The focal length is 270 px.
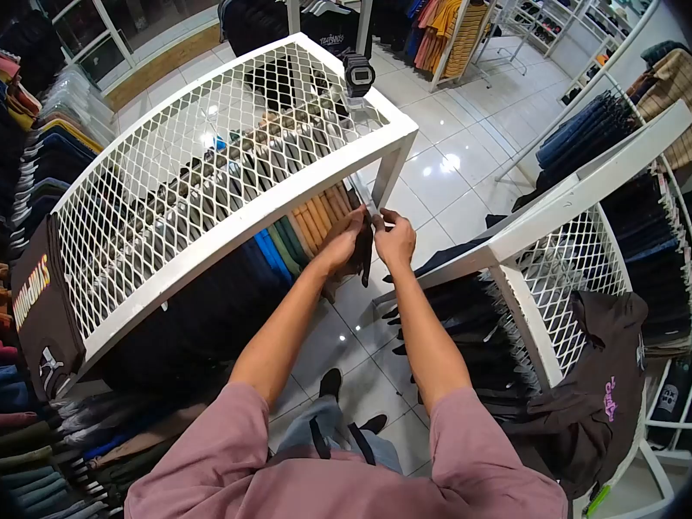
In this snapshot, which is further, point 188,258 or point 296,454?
point 296,454

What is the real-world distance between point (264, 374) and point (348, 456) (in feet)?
1.122

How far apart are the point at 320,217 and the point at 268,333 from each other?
0.971ft

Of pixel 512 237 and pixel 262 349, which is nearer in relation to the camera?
pixel 512 237

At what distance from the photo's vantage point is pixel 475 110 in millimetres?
1772

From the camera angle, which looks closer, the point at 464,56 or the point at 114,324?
the point at 114,324

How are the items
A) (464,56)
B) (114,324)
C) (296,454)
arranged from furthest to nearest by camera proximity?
1. (464,56)
2. (296,454)
3. (114,324)

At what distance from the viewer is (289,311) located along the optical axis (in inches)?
15.52

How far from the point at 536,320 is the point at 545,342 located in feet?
0.137

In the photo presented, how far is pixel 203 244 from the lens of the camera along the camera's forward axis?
332 mm

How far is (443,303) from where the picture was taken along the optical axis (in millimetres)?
609

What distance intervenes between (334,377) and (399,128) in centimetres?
120.9

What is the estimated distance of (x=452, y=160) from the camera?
4725 millimetres

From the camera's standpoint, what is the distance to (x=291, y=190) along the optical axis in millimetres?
350

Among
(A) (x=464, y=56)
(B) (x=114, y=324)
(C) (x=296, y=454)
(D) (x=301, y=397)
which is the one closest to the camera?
(B) (x=114, y=324)

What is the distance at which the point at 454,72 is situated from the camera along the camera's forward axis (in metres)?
1.575

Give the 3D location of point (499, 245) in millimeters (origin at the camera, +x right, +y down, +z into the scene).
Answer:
(215, -20, 329)

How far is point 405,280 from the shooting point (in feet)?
1.456

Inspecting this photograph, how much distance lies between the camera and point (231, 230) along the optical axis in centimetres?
33.7

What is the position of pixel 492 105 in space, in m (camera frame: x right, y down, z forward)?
(1.297, -1.364, 1.807)

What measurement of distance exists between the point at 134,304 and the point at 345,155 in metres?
0.392

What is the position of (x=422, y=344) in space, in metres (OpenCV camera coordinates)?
(0.117, 0.131, 0.384)

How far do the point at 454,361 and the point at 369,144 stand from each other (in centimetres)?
35.0
